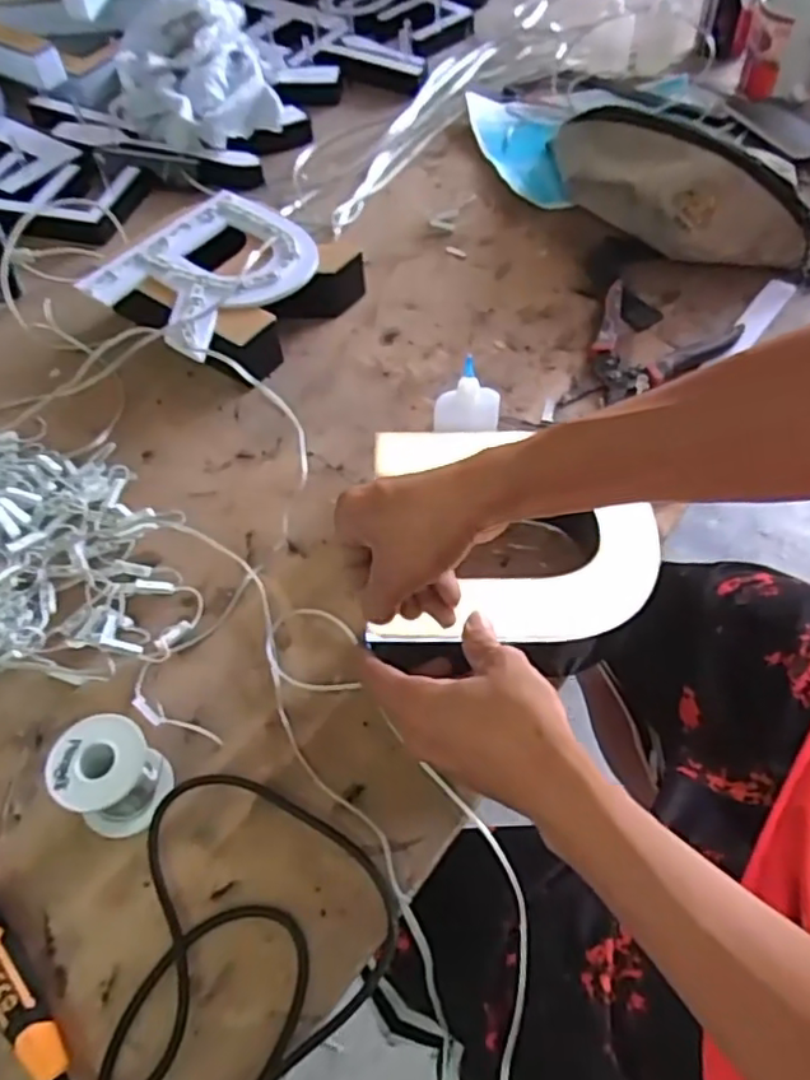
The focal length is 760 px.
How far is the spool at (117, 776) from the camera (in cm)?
44.7
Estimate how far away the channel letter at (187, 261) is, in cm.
69.7
